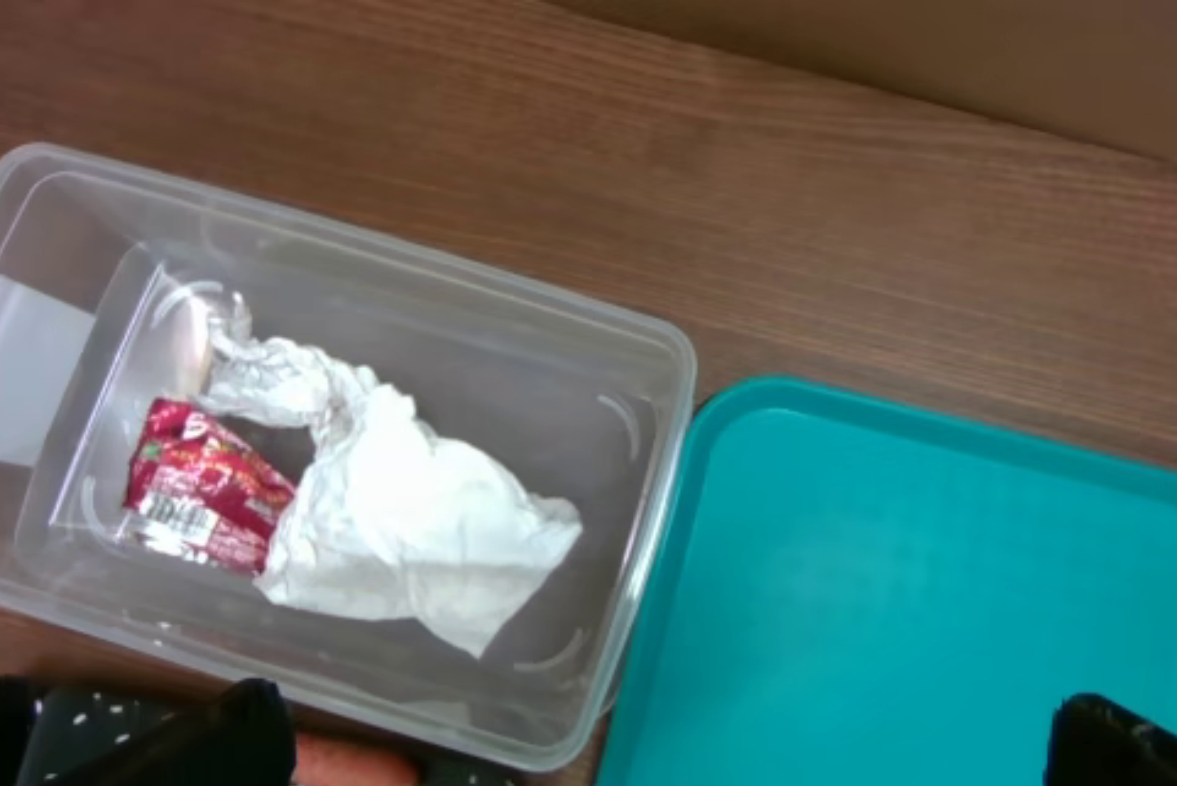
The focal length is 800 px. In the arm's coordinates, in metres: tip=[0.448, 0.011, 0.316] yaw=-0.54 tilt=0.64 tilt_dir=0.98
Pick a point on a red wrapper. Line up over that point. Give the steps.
Red wrapper: pixel (199, 478)
Going straight down, the gripper lands at: (648, 622)
Gap right in the picture ≈ -0.217 m
Gap up in the picture ≈ 0.066 m
Picture right, in the arm's axes = (cos(yaw), sin(yaw)) = (cos(-0.54), sin(-0.54)) = (0.858, -0.514)
Picture up, in the arm's axes = (-sin(yaw), cos(yaw)) = (0.514, 0.858)
Move = gap right × picture right + gap up × picture up = -0.217 × (0.858, -0.514) + 0.066 × (0.514, 0.858) = (-0.152, 0.168) m
Target = tip + move = (0.448, 0.011) + (-0.152, 0.168) = (0.296, 0.179) m
Length of the move = √((-0.152)² + 0.168²) = 0.227 m
Lined up before the move (within 0.02 m)? 0.227 ≥ 0.02, so no
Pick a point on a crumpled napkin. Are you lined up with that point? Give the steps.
Crumpled napkin: pixel (417, 500)
Going straight down, the gripper lands at: (648, 622)
Gap right in the picture ≈ -0.109 m
Gap up in the picture ≈ 0.056 m
Picture right, in the arm's axes = (cos(yaw), sin(yaw)) = (cos(-0.54), sin(-0.54)) = (0.858, -0.514)
Picture up, in the arm's axes = (-sin(yaw), cos(yaw)) = (0.514, 0.858)
Move = gap right × picture right + gap up × picture up = -0.109 × (0.858, -0.514) + 0.056 × (0.514, 0.858) = (-0.065, 0.104) m
Target = tip + move = (0.448, 0.011) + (-0.065, 0.104) = (0.383, 0.115) m
Length of the move = √((-0.065)² + 0.104²) = 0.123 m
Lined up (within 0.02 m)? 0.123 ≥ 0.02, so no
